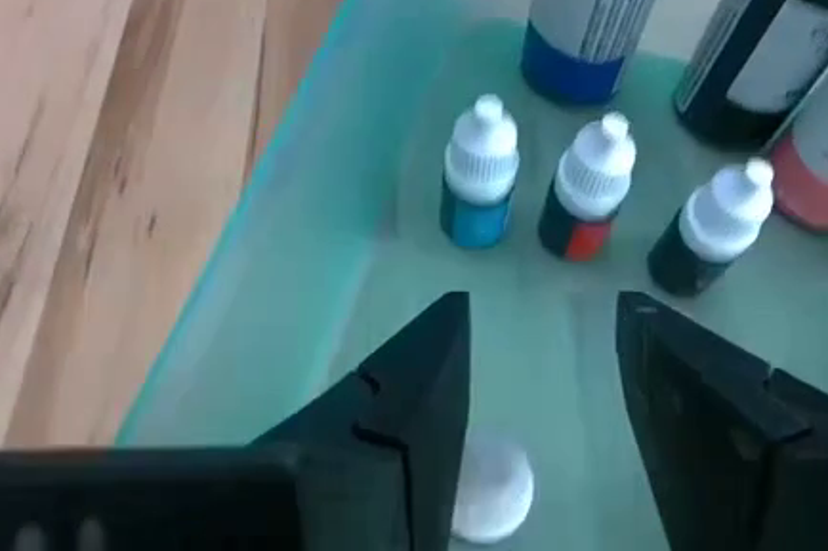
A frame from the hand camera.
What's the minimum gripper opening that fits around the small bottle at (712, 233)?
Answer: 1.8 cm
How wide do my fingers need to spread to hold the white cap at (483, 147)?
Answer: 1.6 cm
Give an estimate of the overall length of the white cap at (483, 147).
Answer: 2.6 cm
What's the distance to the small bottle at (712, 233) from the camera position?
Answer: 14.5 cm
